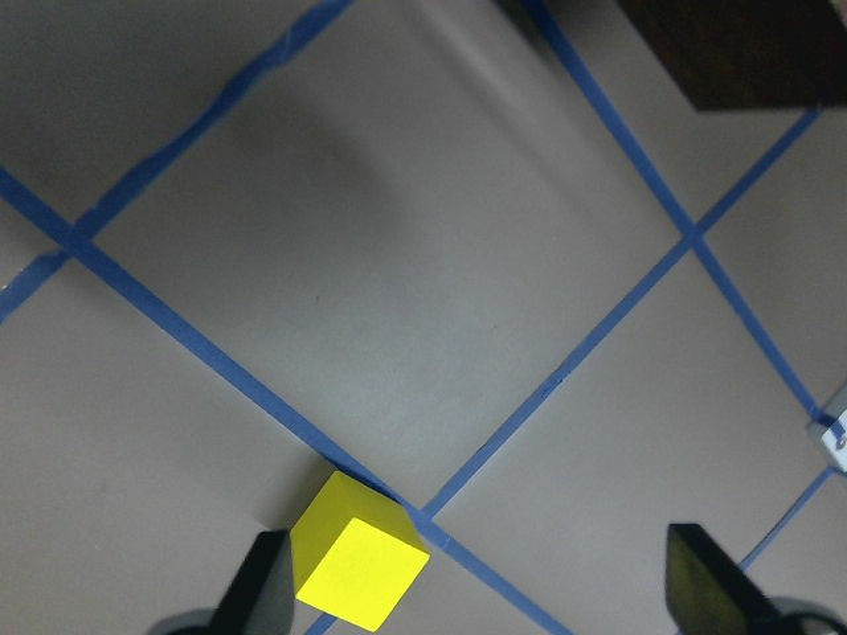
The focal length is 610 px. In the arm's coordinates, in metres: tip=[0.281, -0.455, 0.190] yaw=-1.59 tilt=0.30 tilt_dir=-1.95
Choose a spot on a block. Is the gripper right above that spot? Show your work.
Block: at (360, 554)
Spot straight below the gripper: (357, 355)
Offset right in the image ~ -0.010 m
Offset up in the image ~ -0.090 m
Image right, in the arm's axes = (cos(yaw), sin(yaw)) = (cos(-1.59), sin(-1.59)) = (-0.019, -1.000)
Image up, in the arm's axes = (-sin(yaw), cos(yaw)) = (1.000, -0.019)
Move = offset right * image right + offset up * image up = -0.010 * (-0.019, -1.000) + (-0.090) * (1.000, -0.019) = (-0.090, 0.012) m
New position = tip + move = (0.281, -0.455) + (-0.090, 0.012) = (0.191, -0.443) m
Distance to move = sqrt((-0.090)**2 + 0.012**2) = 0.091 m
Lined up (within 0.02 m)? 0.091 >= 0.02, so no
